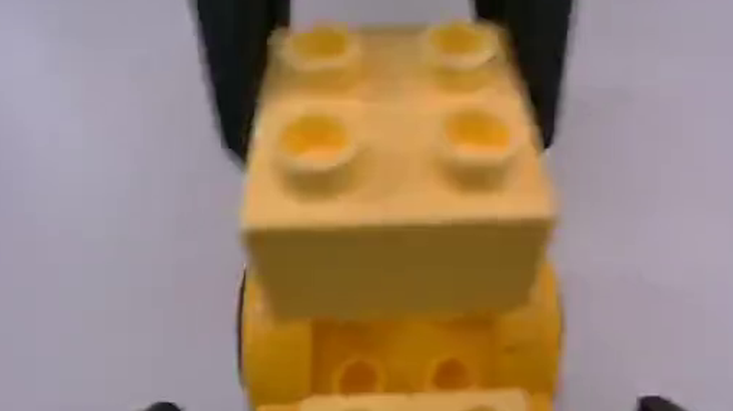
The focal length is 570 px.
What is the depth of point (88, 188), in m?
0.153
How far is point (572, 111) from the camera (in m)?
0.183
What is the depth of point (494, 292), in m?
0.067
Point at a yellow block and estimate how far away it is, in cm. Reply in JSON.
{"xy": [398, 268], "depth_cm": 6.2}
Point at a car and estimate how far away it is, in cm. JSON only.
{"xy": [277, 354], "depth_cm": 8.5}
